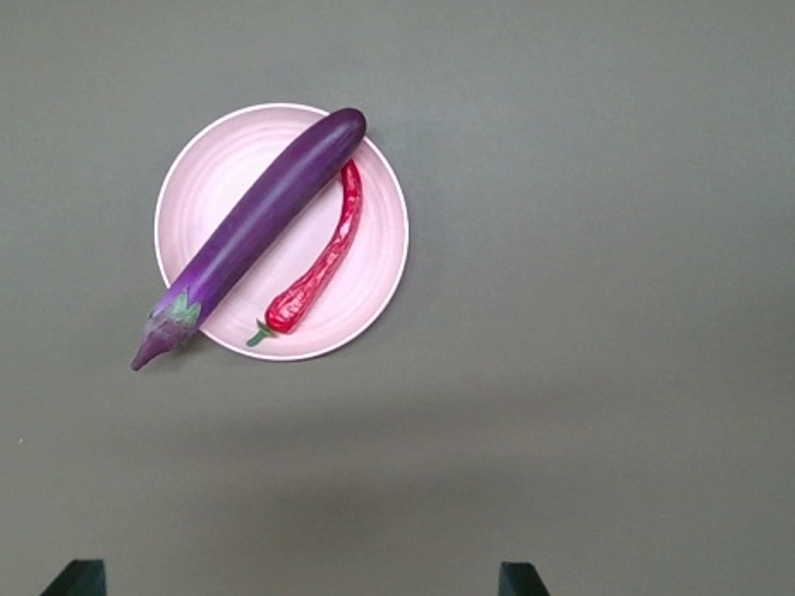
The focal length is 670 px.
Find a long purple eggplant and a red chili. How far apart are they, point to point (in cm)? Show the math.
Long purple eggplant: pixel (265, 224), depth ≈ 47.1 cm
Red chili: pixel (321, 260), depth ≈ 51.7 cm
Difference in the image plane ≈ 4.4 cm
Depth difference = 51.7 - 47.1 = 4.6 cm
Straight-line distance = √(difference in the image plane² + depth difference²) = √(4.4² + 4.6²) = 6.4 cm
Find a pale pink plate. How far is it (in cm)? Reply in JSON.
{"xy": [224, 182], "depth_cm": 52.9}
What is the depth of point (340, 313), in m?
0.533
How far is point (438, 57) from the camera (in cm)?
51.9
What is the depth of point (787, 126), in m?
0.517
